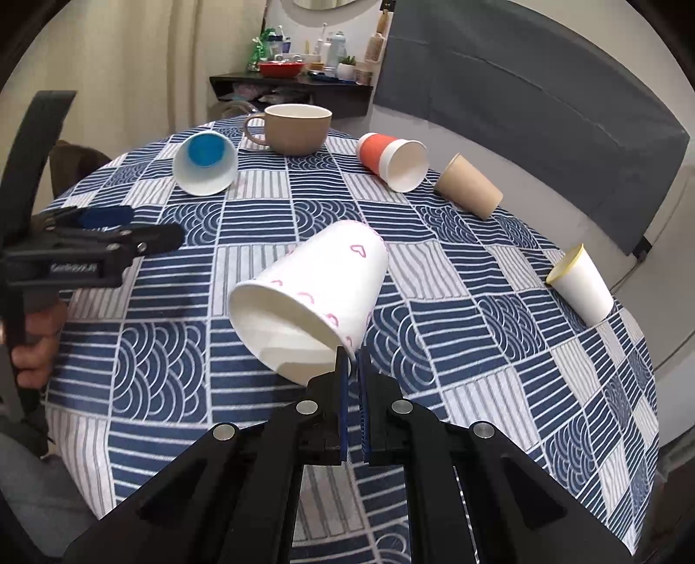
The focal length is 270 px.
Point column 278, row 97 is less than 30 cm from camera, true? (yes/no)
no
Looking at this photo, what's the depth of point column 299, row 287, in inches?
4.0
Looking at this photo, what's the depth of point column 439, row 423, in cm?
7.0
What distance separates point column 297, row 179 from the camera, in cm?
31.4
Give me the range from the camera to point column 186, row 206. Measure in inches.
9.7
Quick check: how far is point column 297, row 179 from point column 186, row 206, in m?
0.141
